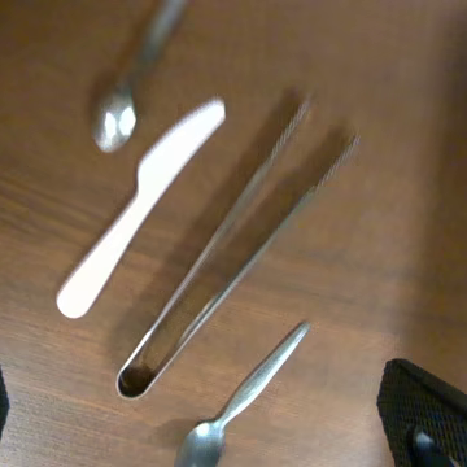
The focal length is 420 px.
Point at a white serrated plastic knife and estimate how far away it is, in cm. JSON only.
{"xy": [184, 138], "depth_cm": 29.2}
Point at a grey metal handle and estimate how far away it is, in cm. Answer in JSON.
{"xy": [256, 382], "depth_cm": 28.3}
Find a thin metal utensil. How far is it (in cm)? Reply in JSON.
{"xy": [135, 376], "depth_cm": 28.5}
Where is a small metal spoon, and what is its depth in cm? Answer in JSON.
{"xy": [210, 433], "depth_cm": 28.1}
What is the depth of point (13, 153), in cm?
29.5
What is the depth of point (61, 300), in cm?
28.9
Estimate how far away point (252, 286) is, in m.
0.286
